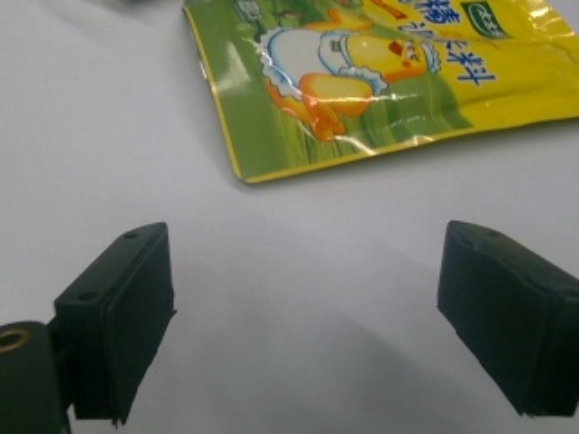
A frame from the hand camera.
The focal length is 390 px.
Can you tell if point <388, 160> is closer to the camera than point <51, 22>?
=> yes
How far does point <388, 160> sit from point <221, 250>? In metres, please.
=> 0.081 m
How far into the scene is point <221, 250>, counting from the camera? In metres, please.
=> 0.132 m
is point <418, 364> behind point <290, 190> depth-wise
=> no
